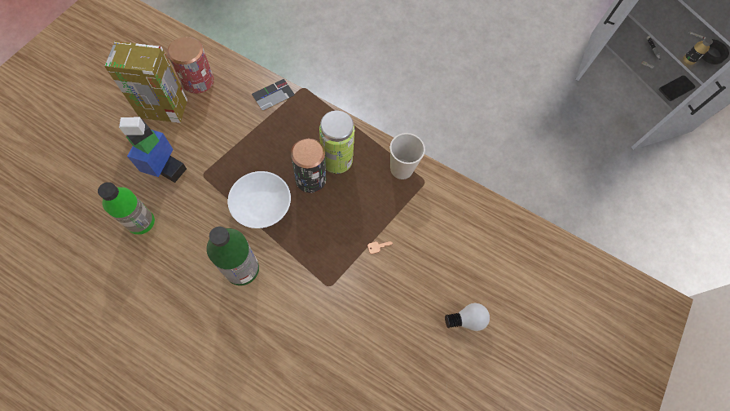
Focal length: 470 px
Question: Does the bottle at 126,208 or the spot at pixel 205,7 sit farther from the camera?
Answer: spot at pixel 205,7

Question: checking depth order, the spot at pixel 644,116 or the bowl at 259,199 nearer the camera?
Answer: bowl at 259,199

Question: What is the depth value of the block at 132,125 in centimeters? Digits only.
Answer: 84.9

